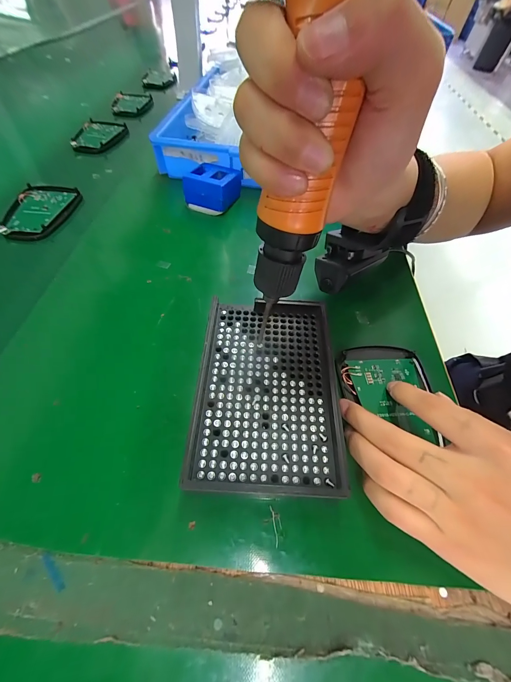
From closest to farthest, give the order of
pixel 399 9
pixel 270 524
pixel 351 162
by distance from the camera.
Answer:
pixel 399 9 → pixel 351 162 → pixel 270 524

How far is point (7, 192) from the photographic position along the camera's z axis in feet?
2.467

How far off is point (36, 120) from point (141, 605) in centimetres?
89.4

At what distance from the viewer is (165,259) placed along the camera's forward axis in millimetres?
297

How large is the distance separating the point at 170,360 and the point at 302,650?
17.7 cm

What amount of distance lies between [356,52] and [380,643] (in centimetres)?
23.4

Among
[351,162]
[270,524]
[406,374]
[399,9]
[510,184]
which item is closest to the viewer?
[399,9]

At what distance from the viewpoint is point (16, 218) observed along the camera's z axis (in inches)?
11.81

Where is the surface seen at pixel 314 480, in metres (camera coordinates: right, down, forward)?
(0.033, 0.079, 0.157)

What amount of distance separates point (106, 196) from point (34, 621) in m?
0.376

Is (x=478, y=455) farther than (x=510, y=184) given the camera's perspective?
No

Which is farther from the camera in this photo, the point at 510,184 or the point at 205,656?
the point at 510,184

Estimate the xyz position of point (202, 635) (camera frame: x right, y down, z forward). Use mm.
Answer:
(-25, 138, 131)

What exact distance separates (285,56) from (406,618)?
0.241 meters

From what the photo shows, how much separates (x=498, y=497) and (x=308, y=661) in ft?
0.375

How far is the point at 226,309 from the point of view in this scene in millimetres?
226

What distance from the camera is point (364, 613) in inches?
5.41

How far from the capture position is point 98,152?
40.3 centimetres

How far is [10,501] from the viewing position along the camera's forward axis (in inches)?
6.17

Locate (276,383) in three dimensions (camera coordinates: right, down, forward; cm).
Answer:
(1.4, 2.9, 19.1)

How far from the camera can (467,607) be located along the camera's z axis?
0.463 ft

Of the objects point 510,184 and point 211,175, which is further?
point 211,175

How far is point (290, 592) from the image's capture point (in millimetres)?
142
